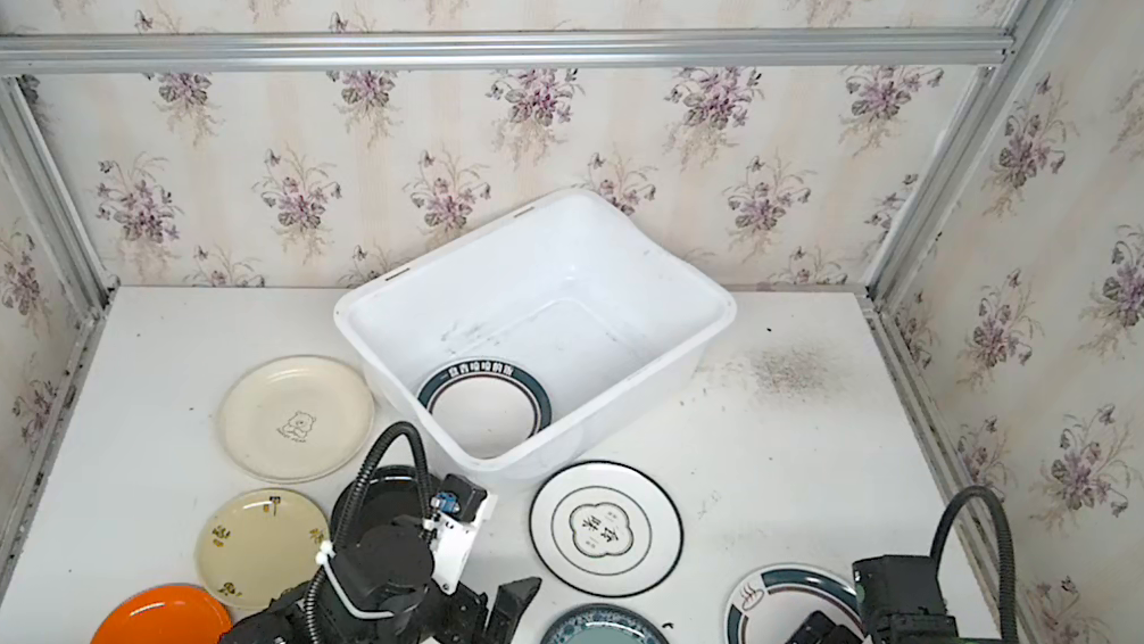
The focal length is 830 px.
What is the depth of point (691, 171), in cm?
116.3
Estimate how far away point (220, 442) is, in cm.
103.5
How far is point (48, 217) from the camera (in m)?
1.127
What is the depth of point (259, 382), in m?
1.108
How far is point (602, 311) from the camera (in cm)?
121.0
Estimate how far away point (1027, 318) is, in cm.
100.4
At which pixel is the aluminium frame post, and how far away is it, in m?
(100, 283), 1.241 m
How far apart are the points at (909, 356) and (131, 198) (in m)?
1.156
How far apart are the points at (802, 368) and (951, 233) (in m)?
0.282
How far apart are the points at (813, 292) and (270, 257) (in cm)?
82.4
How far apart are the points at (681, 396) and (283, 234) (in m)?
0.613
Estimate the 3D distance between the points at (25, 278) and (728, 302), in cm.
91.2
